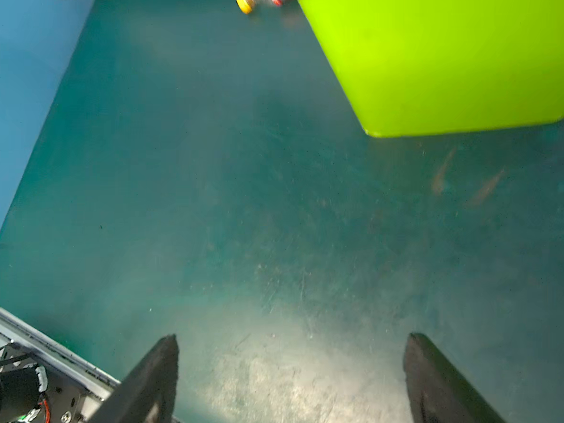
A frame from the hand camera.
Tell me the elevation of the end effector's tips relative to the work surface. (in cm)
29.8 cm.
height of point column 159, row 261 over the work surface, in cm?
0.0 cm.
